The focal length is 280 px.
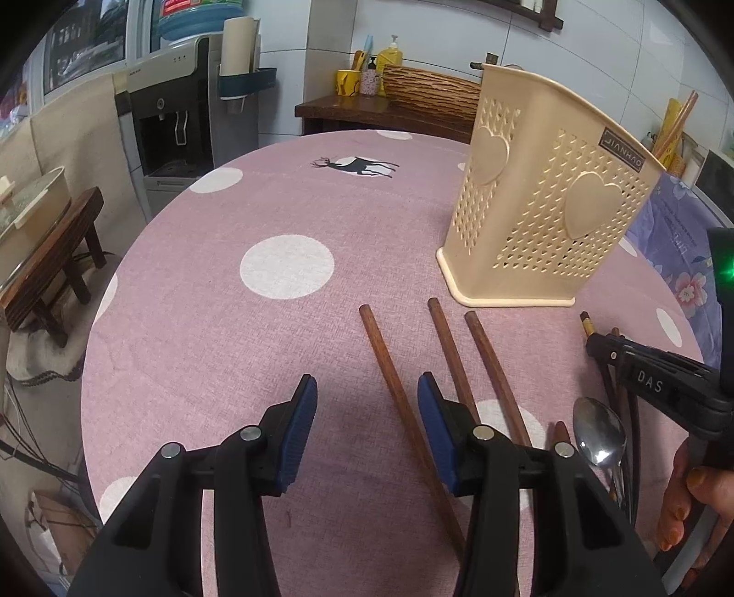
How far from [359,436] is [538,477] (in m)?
0.087

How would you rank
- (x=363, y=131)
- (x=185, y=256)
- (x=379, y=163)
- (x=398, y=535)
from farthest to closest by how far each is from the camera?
(x=363, y=131) > (x=379, y=163) > (x=185, y=256) > (x=398, y=535)

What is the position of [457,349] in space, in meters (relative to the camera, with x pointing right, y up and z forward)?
(0.055, -0.025, 0.167)

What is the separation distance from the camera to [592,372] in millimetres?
164

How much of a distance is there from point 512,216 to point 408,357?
9.9 cm

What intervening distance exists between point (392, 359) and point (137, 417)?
15.4 centimetres

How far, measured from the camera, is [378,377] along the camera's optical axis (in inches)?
5.88

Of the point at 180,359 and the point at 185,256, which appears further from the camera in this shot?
the point at 185,256

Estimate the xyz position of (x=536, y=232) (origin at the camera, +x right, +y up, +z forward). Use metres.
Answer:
(0.102, 0.046, 0.145)

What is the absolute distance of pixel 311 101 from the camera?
0.689 m

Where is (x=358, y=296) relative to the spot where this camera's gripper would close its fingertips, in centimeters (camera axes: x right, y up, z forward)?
(-0.6, 4.2, 5.4)

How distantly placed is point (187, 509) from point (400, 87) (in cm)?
86.2

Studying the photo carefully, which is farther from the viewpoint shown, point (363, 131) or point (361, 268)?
point (363, 131)

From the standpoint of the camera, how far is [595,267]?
0.173m

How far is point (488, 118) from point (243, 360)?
197 millimetres

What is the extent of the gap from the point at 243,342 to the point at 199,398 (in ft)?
0.140

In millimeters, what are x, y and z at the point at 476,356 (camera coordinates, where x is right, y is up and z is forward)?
(67, -30, 165)

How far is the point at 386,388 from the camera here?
14.6cm

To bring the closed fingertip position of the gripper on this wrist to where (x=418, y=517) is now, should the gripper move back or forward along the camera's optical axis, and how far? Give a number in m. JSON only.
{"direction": "back", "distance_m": 0.028}

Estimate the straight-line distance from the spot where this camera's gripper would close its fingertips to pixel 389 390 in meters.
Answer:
0.020

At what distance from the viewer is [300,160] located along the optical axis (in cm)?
32.6

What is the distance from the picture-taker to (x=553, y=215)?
0.131 meters

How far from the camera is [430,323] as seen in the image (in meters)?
0.177

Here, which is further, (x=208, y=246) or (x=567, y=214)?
(x=208, y=246)

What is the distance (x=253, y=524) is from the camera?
0.043 metres

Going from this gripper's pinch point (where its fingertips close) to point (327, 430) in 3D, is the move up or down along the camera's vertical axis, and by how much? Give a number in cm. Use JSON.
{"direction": "down", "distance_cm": 2.5}

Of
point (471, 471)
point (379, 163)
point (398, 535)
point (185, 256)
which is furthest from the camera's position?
point (379, 163)
